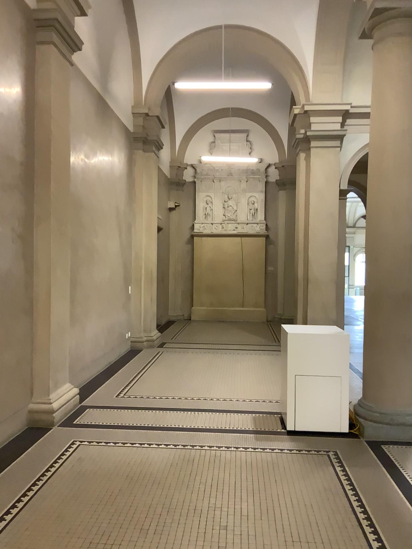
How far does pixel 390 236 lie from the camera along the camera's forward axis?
14.5 feet

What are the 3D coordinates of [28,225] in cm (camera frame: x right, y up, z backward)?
(-176, 43, -454)

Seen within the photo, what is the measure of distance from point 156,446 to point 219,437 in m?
0.61

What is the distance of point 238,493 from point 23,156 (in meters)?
3.60

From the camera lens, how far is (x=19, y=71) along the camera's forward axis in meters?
4.40

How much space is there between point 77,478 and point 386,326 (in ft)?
10.2

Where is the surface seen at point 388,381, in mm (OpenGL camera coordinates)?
(1790, -1107, -4465)

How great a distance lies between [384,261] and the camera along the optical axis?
4.51m

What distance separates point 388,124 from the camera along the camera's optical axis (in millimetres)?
4543

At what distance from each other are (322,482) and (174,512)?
1.17m

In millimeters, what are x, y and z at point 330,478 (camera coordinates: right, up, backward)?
(966, -1617, -3523)

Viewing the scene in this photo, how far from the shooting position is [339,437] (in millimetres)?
4434

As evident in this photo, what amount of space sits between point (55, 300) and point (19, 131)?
1723 mm

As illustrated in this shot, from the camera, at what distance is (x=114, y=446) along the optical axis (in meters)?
4.10

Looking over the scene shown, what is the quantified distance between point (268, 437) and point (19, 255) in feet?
9.69

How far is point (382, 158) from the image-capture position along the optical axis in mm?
4523

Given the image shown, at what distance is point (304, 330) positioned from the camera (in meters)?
4.64

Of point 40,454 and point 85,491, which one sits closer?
point 85,491

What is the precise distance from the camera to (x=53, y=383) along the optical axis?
483 cm
